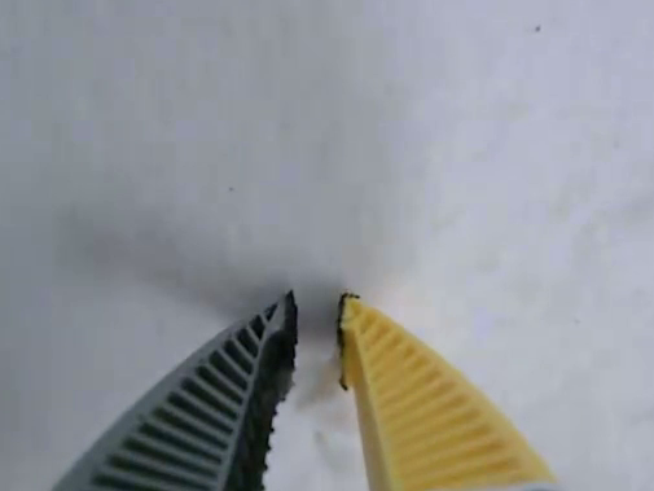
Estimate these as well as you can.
In the actual world, the point at (396, 486) is how far from the point at (455, 460)? Answer in centimeters.

1.0

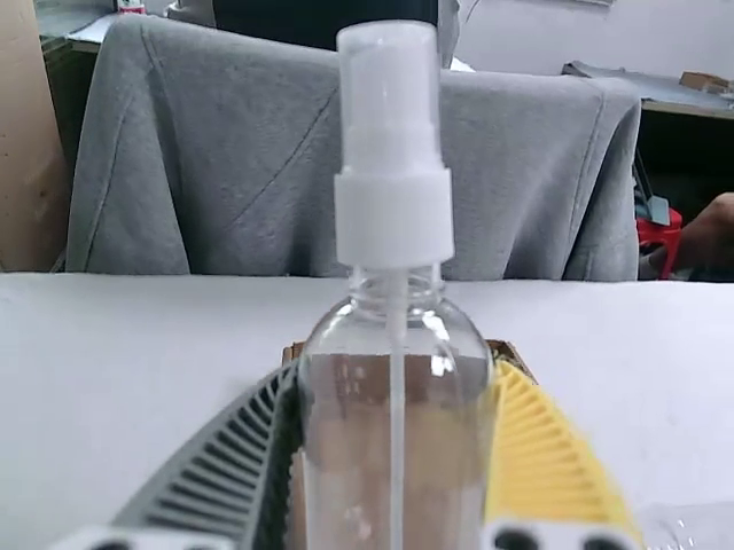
In the actual world, the point at (146, 185) is how far from the point at (684, 48)? Answer in centimeters.

249.7

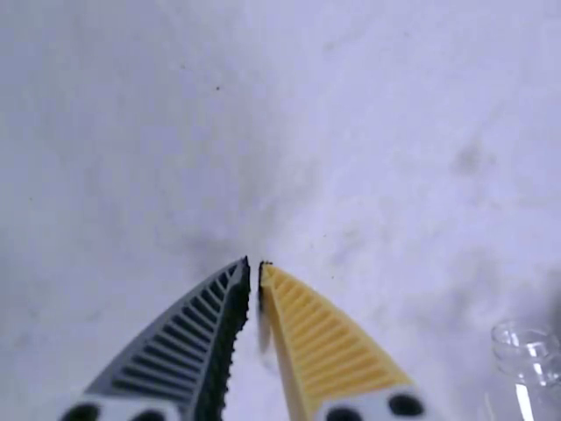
In the actual world, the point at (244, 400) is how far from the point at (279, 33)? Answer in centimeters.

12.5

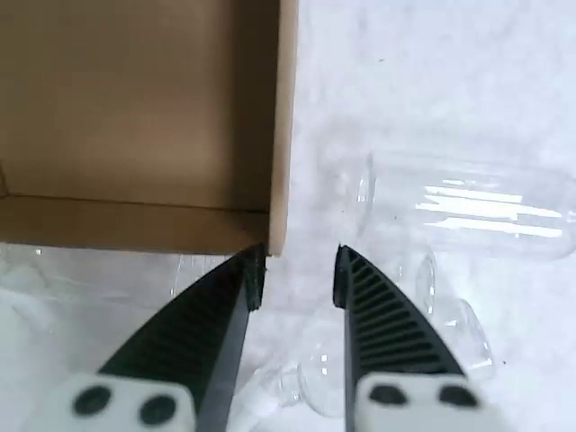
In the actual world, the point at (213, 288) is how far from the point at (488, 231)? Answer in centimeters.

15.3

